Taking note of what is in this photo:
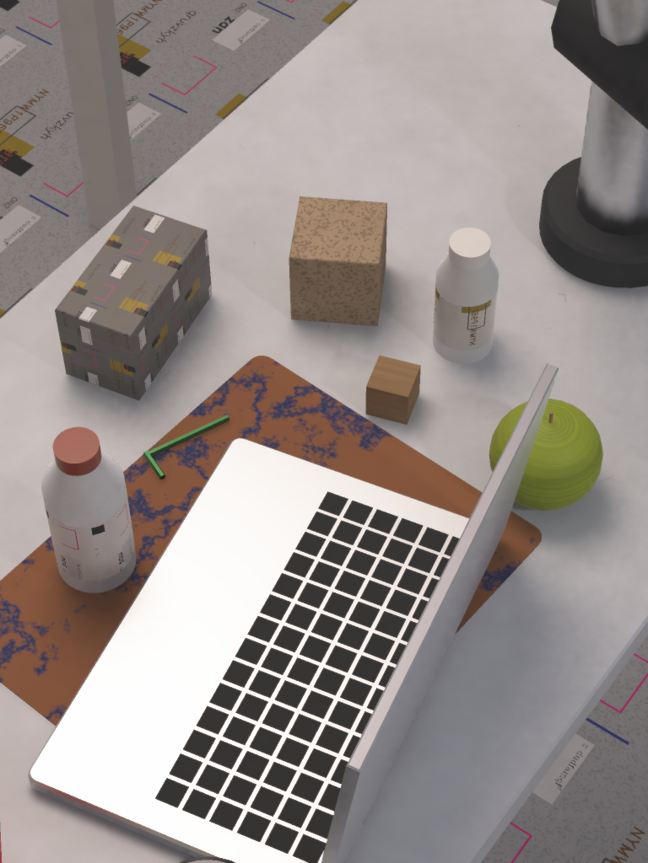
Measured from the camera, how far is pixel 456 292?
1.35 meters

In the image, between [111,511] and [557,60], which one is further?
[557,60]

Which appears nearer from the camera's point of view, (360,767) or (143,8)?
(360,767)

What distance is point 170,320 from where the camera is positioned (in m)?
1.39

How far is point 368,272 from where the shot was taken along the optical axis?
4.561 feet

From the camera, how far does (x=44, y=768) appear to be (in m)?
1.19

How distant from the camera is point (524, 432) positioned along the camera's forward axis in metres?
1.12

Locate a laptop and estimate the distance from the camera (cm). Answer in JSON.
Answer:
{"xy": [277, 656], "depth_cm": 123.6}

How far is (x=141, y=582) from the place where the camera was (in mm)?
1289

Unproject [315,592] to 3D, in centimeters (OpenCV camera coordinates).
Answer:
(-0.5, 10.9, 126.7)

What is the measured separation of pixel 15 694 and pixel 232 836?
184mm

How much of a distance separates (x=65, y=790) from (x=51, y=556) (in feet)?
0.62

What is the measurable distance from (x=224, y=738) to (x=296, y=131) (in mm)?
588

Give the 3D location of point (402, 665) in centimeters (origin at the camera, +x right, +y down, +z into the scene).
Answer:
(4.2, 12.7, 101.8)

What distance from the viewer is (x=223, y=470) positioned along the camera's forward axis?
52.53 inches

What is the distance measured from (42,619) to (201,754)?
15.9cm

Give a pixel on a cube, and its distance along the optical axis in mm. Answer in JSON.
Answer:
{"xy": [392, 389], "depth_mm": 1355}

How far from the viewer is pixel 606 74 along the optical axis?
4.336 ft

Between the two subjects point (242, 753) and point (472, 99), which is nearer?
point (242, 753)
